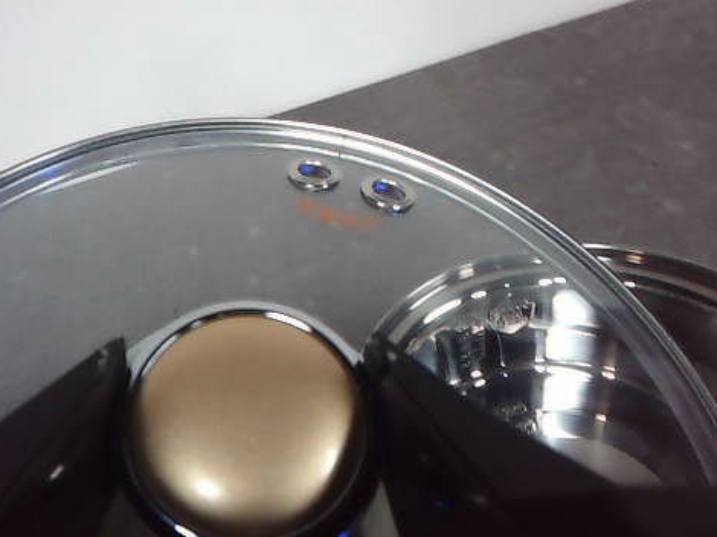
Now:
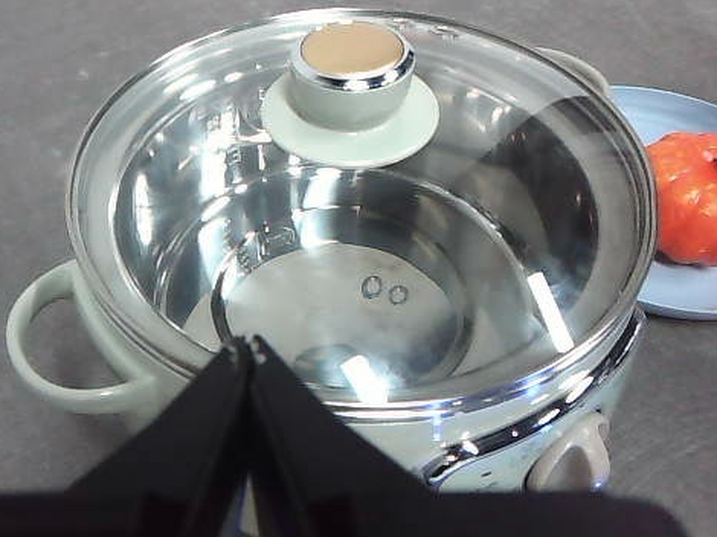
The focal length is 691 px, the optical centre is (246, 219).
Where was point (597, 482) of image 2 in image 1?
out of view
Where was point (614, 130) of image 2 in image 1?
out of view
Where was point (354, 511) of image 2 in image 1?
on the gripper
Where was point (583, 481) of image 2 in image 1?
out of view
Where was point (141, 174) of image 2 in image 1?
hidden
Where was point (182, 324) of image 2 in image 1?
hidden
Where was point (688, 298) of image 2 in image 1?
out of view
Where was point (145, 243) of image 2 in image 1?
hidden
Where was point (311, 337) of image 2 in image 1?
hidden
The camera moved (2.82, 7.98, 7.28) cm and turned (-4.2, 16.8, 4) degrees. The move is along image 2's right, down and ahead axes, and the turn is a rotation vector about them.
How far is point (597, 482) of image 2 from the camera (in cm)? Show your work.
Same point in image 1: out of view, so can't triangulate
Depth ≈ 27.2 cm
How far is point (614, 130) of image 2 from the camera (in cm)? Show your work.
Same point in image 1: out of view, so can't triangulate
Depth ≈ 30.6 cm
